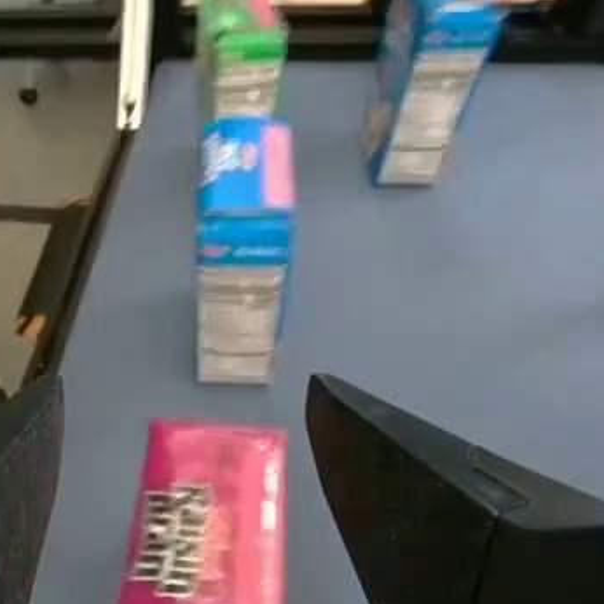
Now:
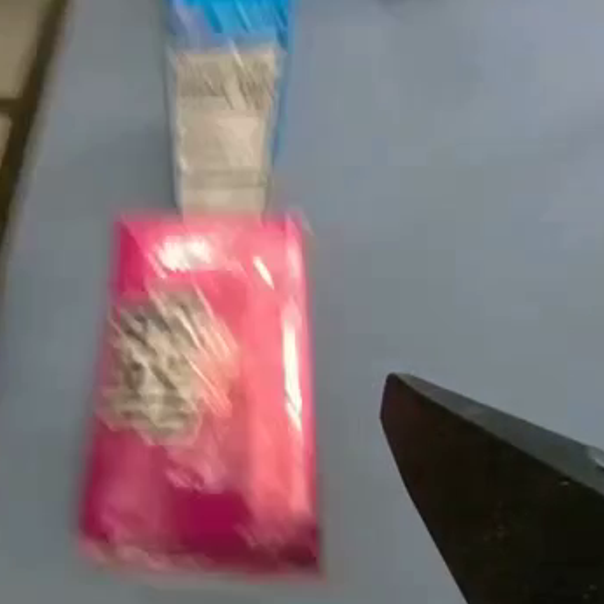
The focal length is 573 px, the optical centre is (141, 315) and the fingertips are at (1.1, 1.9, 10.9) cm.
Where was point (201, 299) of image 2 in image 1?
[209, 490]
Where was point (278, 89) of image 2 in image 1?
[281, 291]
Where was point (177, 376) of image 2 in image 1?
[186, 547]
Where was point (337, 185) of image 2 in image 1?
[334, 357]
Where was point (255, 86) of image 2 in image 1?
[263, 290]
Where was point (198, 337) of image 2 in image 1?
[204, 519]
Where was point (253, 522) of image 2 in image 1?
out of view
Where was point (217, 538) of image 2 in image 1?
out of view
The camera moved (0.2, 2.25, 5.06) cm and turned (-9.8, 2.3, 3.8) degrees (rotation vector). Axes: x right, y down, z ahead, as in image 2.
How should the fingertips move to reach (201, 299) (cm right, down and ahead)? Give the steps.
Match in image 1: (209, 490)
Lens distortion: small
Without the rotation = (209, 490) rotated by (9.8, -2.3, -3.8) degrees = (192, 383)
Disparity in y = 383 - 299 = 84 px
Pixels from centre = 383 - 315 = 68 px
Depth = (focal length * move down - pixels from centre * move ahead) / disparity = (573 * 2.25 - 68 * 5.06) / 84 = (1289.25 - 344.08) / 84 = 945.17 / 84 = 11.3 cm
Right of the camera = (x - centre x) * depth / focal length = (201 - 141) * 11.3 / 573 = 1.2 cm
Down from the camera = (y - centre y) * depth / focal length = (299 - 315) * 11.3 / 573 = -0.3 cm
From the fingertips = (right, down, depth) - fingertips = (1.2, -0.3, 11.3) - (1.1, 1.9, 10.9) = (0.1, -2.2, 0.4) cm
Between the fingers? no
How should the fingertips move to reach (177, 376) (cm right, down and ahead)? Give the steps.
Match in image 1: (186, 547)
Lens distortion: small
Without the rotation = (186, 547) rotated by (9.8, -2.3, -3.8) degrees = (172, 436)
Disparity in y = 436 - 376 = 60 px
Pixels from centre = 436 - 315 = 121 px
Depth = (focal length * move down - pixels from centre * move ahead) / disparity = (573 * 2.25 - 121 * 5.06) / 60 = (1289.25 - 612.26) / 60 = 676.99 / 60 = 11.3 cm
Right of the camera = (x - centre x) * depth / focal length = (177 - 141) * 11.3 / 573 = 0.7 cm
Down from the camera = (y - centre y) * depth / focal length = (376 - 315) * 11.3 / 573 = 1.2 cm
From the fingertips = (right, down, depth) - fingertips = (0.7, 1.2, 11.3) - (1.1, 1.9, 10.9) = (-0.4, -0.7, 0.4) cm
Between the fingers? maybe
